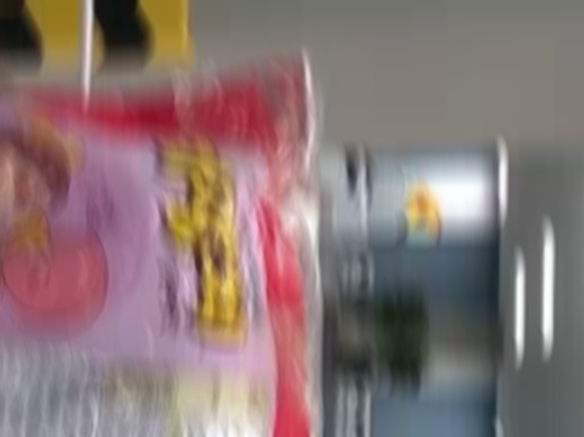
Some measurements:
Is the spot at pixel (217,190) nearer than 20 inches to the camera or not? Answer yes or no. yes
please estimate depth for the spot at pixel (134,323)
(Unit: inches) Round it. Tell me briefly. Estimated at 8 inches.
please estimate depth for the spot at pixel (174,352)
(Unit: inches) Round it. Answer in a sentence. The depth is 8 inches.
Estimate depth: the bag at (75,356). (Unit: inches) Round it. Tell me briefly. 8 inches.
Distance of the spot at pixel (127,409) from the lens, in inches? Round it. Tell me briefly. 8 inches, roughly.
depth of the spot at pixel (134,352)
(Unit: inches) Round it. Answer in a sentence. The spot at pixel (134,352) sits about 8 inches away.
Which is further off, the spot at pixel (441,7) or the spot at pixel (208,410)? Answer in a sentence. The spot at pixel (441,7) is the farther one.
